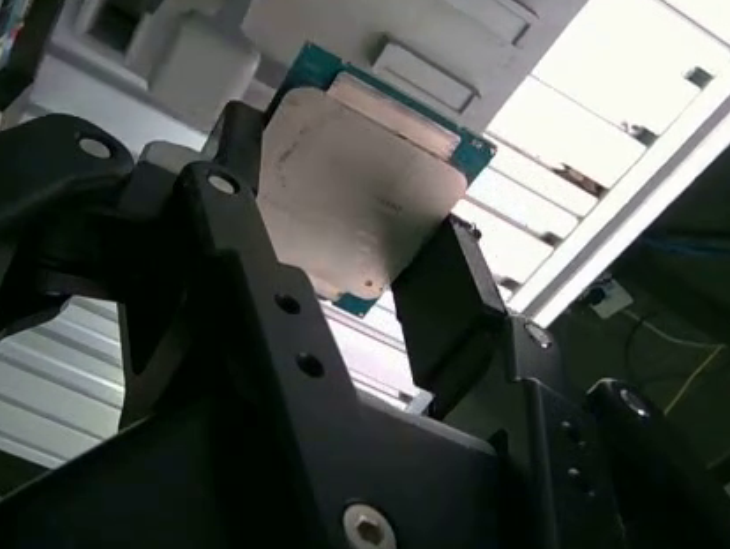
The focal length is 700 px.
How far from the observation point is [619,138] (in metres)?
0.399

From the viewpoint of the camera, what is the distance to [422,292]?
0.497 feet

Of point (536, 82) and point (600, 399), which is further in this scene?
point (536, 82)

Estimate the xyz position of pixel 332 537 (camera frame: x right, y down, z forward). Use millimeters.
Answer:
(-3, 23, 62)

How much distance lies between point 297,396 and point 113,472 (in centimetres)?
2.0

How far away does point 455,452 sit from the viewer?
93 millimetres

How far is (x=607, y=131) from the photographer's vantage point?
0.396 meters

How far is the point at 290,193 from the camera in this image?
0.146m

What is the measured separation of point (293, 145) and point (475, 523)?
8.3 centimetres

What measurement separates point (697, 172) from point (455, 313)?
326mm

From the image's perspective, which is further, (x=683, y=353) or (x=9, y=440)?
(x=683, y=353)

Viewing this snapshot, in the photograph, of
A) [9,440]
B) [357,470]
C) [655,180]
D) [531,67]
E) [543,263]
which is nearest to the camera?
[357,470]

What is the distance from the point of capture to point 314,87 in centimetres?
13.4

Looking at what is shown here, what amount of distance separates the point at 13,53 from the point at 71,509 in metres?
0.341

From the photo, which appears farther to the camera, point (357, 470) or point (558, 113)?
point (558, 113)

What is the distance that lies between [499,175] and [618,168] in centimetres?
6.7

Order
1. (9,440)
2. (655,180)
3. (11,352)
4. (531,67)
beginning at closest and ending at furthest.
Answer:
(531,67) < (655,180) < (11,352) < (9,440)

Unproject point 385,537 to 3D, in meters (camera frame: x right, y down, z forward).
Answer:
(0.002, 0.024, 0.067)

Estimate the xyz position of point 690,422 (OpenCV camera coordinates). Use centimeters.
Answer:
(76.1, 34.5, 174.2)

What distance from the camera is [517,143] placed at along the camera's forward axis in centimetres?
39.8

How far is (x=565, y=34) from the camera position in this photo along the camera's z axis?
0.361m

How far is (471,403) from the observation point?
0.119 m

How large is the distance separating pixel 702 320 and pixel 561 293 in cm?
121.3
